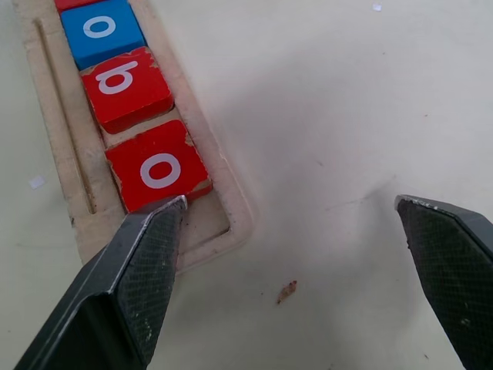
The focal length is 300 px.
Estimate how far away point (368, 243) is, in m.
0.112
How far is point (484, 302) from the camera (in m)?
0.063
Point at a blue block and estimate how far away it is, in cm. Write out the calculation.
Pixel: (112, 34)
Edge pixels: (68, 42), (134, 17)
Size in the image = √((134 − 68)² + (42 − 17)²) = 71 px
Real size ≈ 3.0 cm
Depth = focal length × real size ÷ size in the image = 300 × 3.0 ÷ 71 = 12.7 cm
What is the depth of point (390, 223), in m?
0.116
